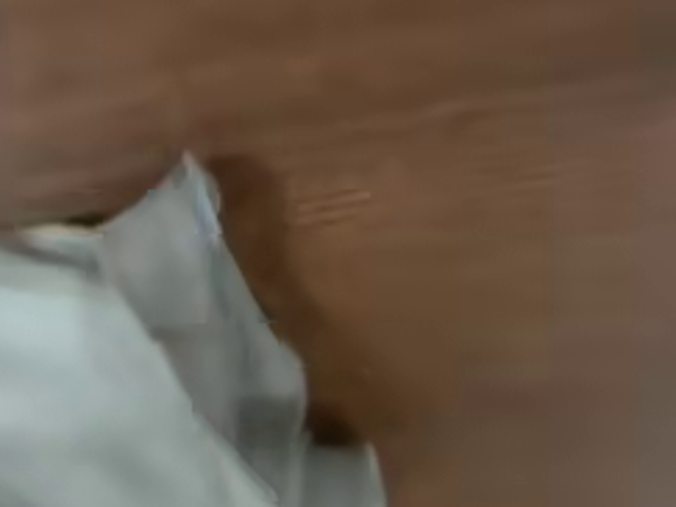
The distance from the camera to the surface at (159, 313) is 17 cm.
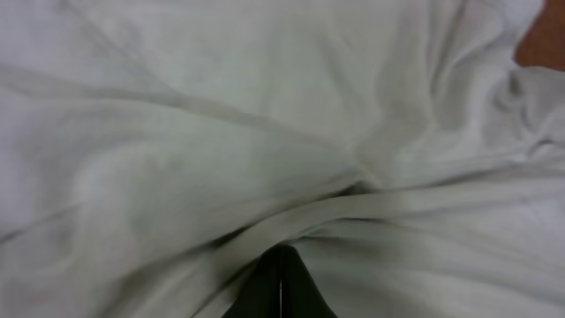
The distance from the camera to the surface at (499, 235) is 14 cm.
